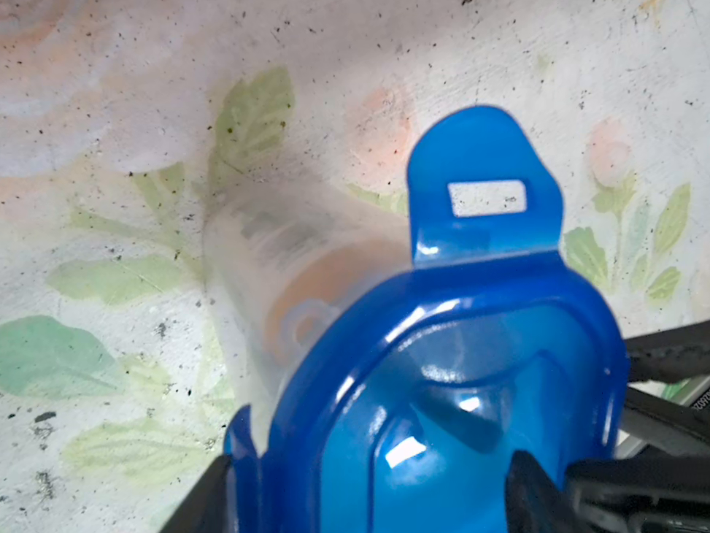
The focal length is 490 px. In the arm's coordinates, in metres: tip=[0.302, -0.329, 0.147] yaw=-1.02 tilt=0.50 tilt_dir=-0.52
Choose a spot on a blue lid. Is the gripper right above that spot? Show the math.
Blue lid: pixel (468, 364)
Spot straight below the gripper: (378, 484)
Offset right in the picture ≈ 0.020 m
Offset up in the picture ≈ 0.019 m
Picture right, in the arm's axes = (cos(yaw), sin(yaw)) = (cos(-1.02), sin(-1.02)) = (0.523, -0.852)
Picture up, in the arm's axes = (-sin(yaw), cos(yaw)) = (0.852, 0.523)
Move = offset right × picture right + offset up × picture up = 0.020 × (0.523, -0.852) + 0.019 × (0.852, 0.523) = (0.027, -0.007) m
Goal = tip + move = (0.302, -0.329) + (0.027, -0.007) = (0.329, -0.336) m
Length of the move = √(0.027² + (-0.007)²) = 0.028 m
Lined up (within 0.02 m)? 0.028 ≥ 0.02, so no
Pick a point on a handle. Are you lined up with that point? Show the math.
Handle: pixel (473, 149)
Spot straight below the gripper: (378, 484)
Offset right in the picture ≈ 0.024 m
Offset up in the picture ≈ 0.059 m
Picture right, in the arm's axes = (cos(yaw), sin(yaw)) = (cos(-1.02), sin(-1.02)) = (0.523, -0.852)
Picture up, in the arm's axes = (-sin(yaw), cos(yaw)) = (0.852, 0.523)
Move = offset right × picture right + offset up × picture up = 0.024 × (0.523, -0.852) + 0.059 × (0.852, 0.523) = (0.063, 0.010) m
Goal = tip + move = (0.302, -0.329) + (0.063, 0.010) = (0.365, -0.319) m
Length of the move = √(0.063² + 0.010²) = 0.064 m
Lined up (within 0.02 m)? 0.064 ≥ 0.02, so no
